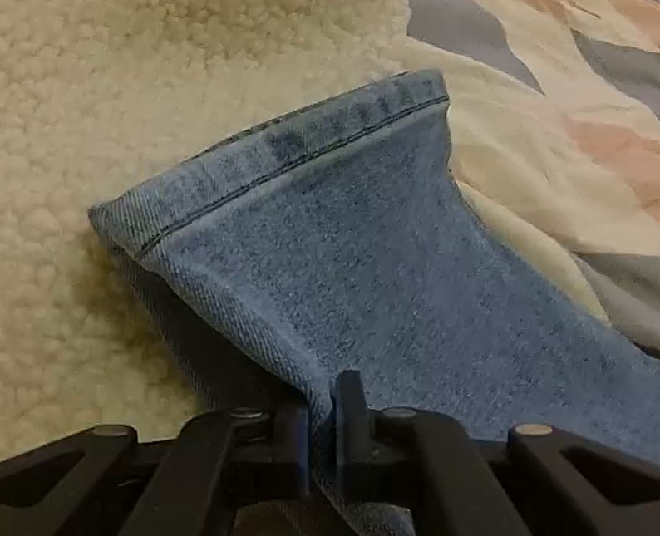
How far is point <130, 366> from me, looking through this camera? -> The distance from the camera to point <130, 366> is 14.3 centimetres.
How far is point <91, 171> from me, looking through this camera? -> The distance from the camera to point <91, 171> is 15.6 centimetres.
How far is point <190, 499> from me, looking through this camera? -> The distance from the camera to point <190, 499> is 7.5 centimetres.
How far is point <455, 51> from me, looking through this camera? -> The distance from the camera to point <455, 51> is 33.1 centimetres.
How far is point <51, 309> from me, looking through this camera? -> The distance from the camera to point <51, 309> is 13.9 centimetres.
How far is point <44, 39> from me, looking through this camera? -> The distance from the camera to point <44, 39> is 16.3 centimetres.
